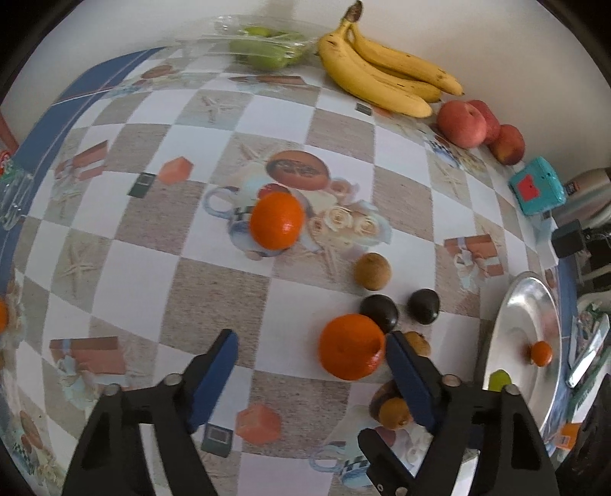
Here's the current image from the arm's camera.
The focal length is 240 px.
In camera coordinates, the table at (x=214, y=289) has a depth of 6 inches.
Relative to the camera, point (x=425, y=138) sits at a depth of 9 inches.
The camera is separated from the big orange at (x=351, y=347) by 5 inches.
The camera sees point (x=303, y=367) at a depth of 6 inches.
